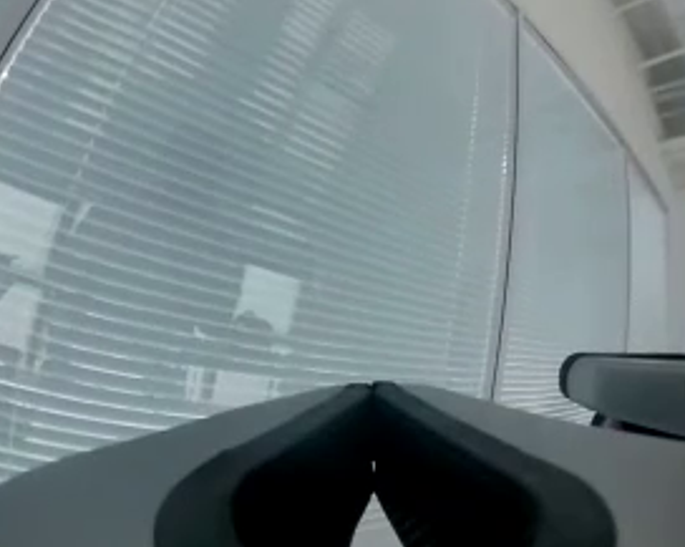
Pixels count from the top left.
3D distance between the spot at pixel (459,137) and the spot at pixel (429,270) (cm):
35
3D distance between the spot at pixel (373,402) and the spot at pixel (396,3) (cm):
95
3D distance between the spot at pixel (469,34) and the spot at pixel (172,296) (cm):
102
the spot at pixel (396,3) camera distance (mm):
761
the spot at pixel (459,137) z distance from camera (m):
0.87
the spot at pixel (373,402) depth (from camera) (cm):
10
